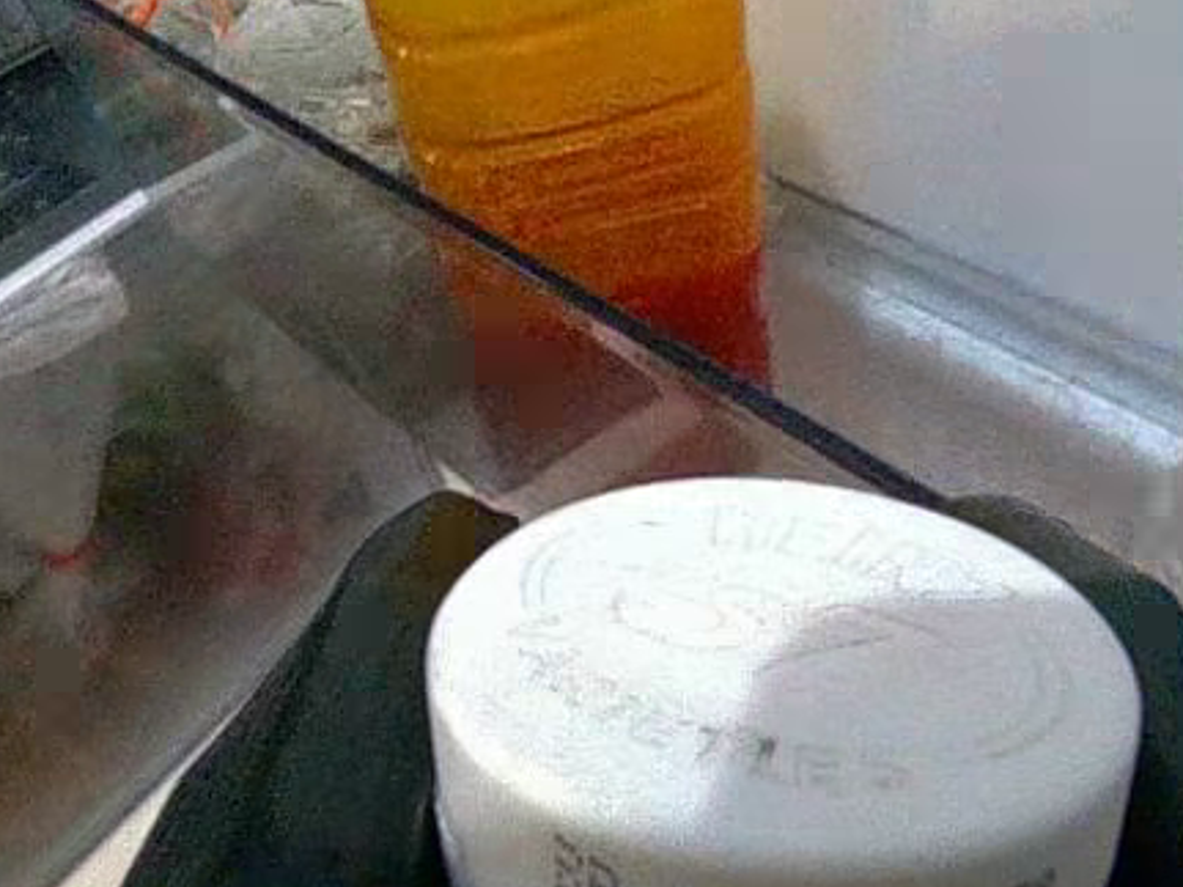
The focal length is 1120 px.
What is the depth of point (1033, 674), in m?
0.06
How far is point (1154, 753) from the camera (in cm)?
6.0
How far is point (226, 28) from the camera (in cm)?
25.6
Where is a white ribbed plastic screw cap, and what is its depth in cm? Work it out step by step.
Location: (789, 745)
Edges: (437, 805), (1123, 805)
Apparent span = 1123 - 437 = 686 px
Physical span ~ 3.5 cm
Distance from the camera = focal length * physical span / apparent span = 1120 * 3.5 / 686 = 5.7 cm
